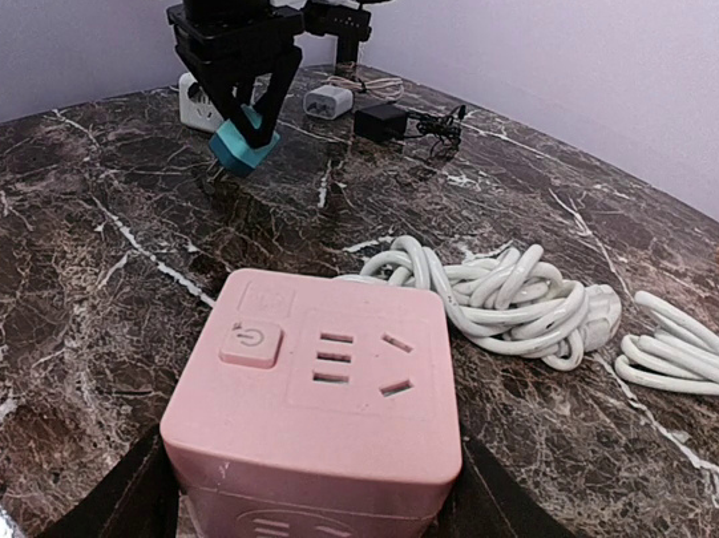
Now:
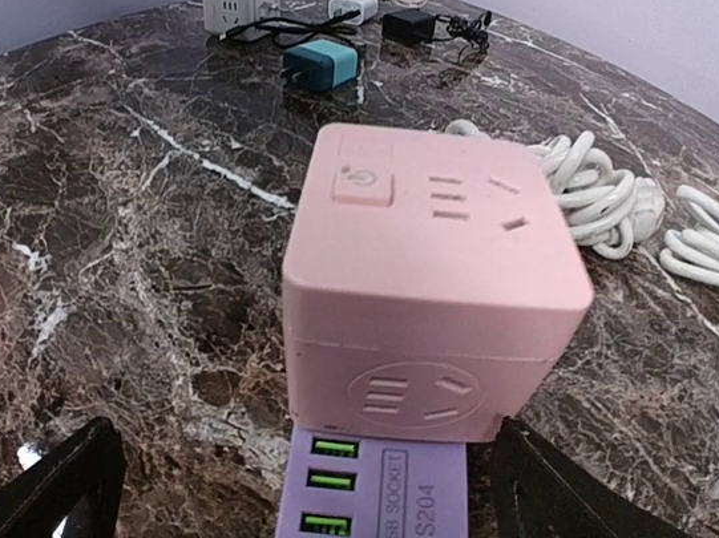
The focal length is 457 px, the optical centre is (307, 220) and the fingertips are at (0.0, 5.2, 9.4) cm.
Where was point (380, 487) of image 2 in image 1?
out of view
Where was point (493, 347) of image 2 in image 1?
[361, 507]
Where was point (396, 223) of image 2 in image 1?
[273, 387]
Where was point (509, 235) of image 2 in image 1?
[386, 401]
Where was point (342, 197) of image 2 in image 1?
[227, 356]
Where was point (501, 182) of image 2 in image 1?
[395, 339]
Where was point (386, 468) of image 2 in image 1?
out of view
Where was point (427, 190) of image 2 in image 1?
[314, 350]
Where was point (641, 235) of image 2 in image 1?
[594, 345]
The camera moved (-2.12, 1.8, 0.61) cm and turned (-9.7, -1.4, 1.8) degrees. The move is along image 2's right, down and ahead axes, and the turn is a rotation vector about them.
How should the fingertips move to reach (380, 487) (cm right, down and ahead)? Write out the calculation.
Match in image 1: out of view, so can't triangulate
Depth ≈ 10.1 cm
Right of the camera ≈ 1.8 cm
Down from the camera ≈ 6.8 cm
Offset = (right, down, depth) - fingertips = (1.8, 6.8, 10.1) - (0.0, 5.2, 9.4) = (1.8, 1.6, 0.7) cm
Between the fingers? maybe
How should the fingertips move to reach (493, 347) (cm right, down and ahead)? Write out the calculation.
Match in image 1: (361, 507)
Lens distortion: large, but it has little effect on this depth
Corrected for the turn = (361, 507) rotated by (9.7, 1.4, -1.8) degrees = (374, 408)
Shift in x = 374 - 493 = -119 px
Pixels from centre = 374 - 307 = 67 px
Depth = (focal length · move right - pixels from centre · move ahead) / shift = (457 · (-2.12) - 67 · 0.61) / (-119) = (-968.84 - 40.87) / (-119) = -1009.71 / (-119) = 8.5 cm
Right of the camera ≈ 3.8 cm
Down from the camera ≈ 2.6 cm
Offset = (right, down, depth) - fingertips = (3.8, 2.6, 8.5) - (0.0, 5.2, 9.4) = (3.8, -2.6, -0.9) cm
Between the fingers? no
